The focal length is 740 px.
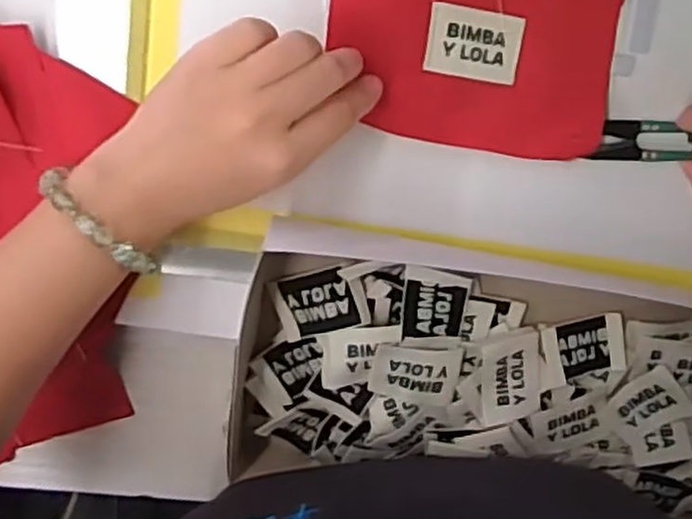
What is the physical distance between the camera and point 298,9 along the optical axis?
0.382 m

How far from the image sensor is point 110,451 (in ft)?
1.507

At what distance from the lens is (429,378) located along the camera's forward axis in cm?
39.4

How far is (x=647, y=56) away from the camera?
1.255ft

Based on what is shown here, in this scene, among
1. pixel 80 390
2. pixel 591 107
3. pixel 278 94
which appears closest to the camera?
pixel 278 94

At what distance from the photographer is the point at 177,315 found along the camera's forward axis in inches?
16.63

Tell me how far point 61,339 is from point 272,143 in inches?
5.39

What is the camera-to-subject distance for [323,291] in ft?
1.304

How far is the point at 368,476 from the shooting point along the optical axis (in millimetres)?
393

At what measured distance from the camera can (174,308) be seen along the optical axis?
16.58 inches

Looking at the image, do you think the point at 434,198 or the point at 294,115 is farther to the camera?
the point at 434,198

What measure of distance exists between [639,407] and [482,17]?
0.796 feet

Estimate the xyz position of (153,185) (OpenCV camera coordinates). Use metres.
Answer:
(-0.087, -0.034, 0.352)

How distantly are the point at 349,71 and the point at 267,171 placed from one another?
61 millimetres

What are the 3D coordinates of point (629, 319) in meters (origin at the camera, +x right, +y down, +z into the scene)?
(0.164, 0.035, 0.408)

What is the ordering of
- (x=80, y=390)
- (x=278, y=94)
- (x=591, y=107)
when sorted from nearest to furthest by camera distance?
(x=278, y=94), (x=591, y=107), (x=80, y=390)

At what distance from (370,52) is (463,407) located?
0.200 m

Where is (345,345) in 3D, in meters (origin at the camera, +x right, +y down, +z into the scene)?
(0.001, 0.046, 0.397)

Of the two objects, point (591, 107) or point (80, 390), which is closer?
point (591, 107)

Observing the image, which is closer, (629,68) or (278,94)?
(278,94)

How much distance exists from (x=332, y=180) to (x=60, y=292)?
14.2cm

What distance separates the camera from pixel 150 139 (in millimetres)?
348
